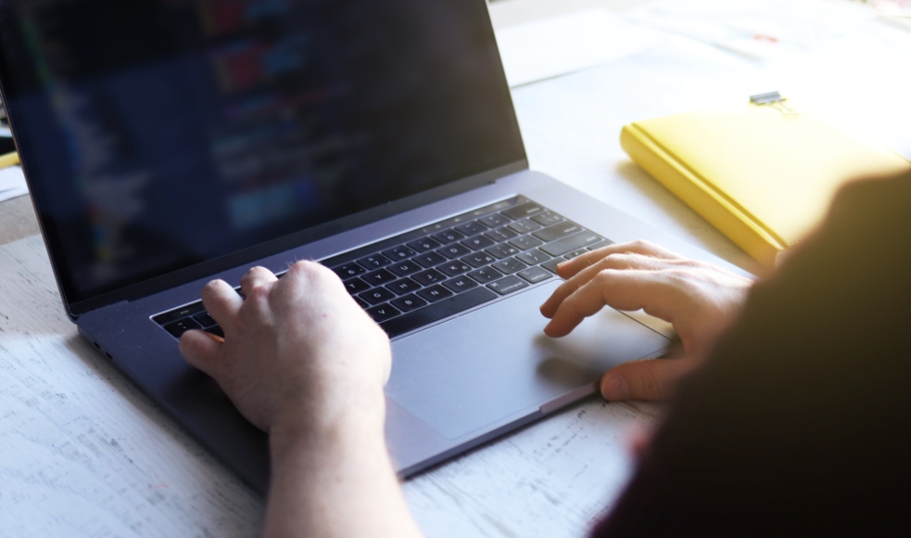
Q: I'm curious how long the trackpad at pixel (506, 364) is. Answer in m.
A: 0.14 m
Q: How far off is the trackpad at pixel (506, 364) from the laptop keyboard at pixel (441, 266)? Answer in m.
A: 0.11 m
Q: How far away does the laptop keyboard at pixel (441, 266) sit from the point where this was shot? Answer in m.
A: 0.74 m
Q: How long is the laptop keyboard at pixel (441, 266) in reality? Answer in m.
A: 0.26 m
